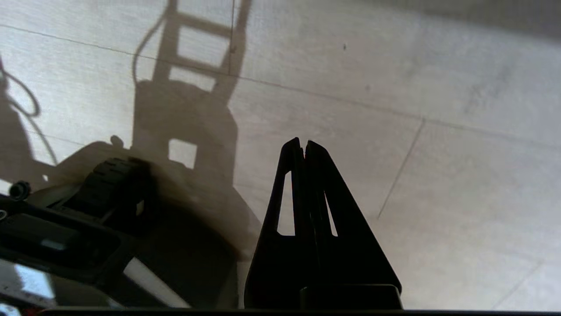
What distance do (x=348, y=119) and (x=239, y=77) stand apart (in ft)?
0.57

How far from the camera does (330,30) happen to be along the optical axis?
0.36m

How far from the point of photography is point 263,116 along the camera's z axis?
441 mm

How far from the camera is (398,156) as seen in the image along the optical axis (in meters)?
0.43

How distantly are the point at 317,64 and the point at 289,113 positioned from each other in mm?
84

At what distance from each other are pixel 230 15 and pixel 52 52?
313 mm

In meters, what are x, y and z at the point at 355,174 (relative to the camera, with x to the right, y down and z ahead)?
(0.120, 0.026, 0.463)

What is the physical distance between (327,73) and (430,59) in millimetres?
129

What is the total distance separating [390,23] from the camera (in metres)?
0.34

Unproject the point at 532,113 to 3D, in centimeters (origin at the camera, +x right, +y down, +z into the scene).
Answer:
(32.4, -5.9, 36.2)

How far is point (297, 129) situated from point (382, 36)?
173 millimetres

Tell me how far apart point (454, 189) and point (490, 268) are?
0.20 metres

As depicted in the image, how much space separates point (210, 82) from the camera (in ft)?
1.41

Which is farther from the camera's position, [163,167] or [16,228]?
[163,167]

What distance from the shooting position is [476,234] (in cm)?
47.7

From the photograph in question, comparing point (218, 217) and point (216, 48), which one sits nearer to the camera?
point (216, 48)

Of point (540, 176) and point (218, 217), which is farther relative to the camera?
point (218, 217)

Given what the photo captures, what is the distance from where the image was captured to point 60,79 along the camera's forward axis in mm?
477

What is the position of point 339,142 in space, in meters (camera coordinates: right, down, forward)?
(0.089, -0.025, 0.439)

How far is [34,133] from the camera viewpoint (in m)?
0.55

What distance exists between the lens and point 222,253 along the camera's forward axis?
574 millimetres
